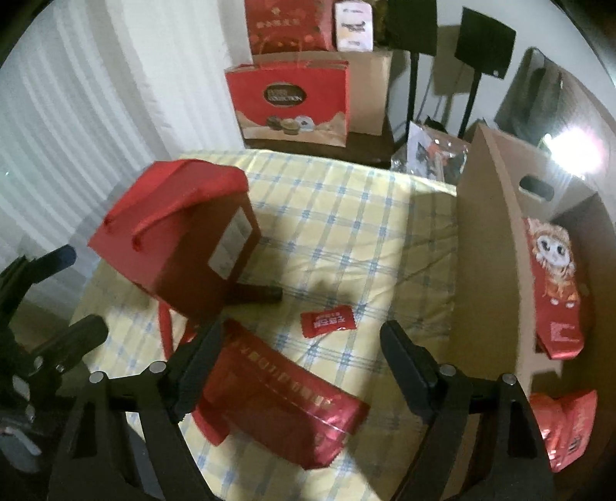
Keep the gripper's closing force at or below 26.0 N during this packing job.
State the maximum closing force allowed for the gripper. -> 26.0 N
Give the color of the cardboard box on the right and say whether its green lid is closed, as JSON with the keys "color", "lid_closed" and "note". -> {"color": "brown", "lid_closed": false, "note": "The box is open at the top and no green lid is visible."}
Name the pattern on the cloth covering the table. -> Blue checks on pale yellow
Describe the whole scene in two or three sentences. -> A table covered with a light checked cloth holds a red box, a shiny red bag and a small red packet. An open cardboard box with red packages inside stands on the right, and more packaging sits at the back near a white curtain. Black gripper parts reach in from the bottom and left edges.
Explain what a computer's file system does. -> It organizes how files are stored, named and found on a storage device.
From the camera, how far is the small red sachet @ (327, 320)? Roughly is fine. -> 0.20 metres.
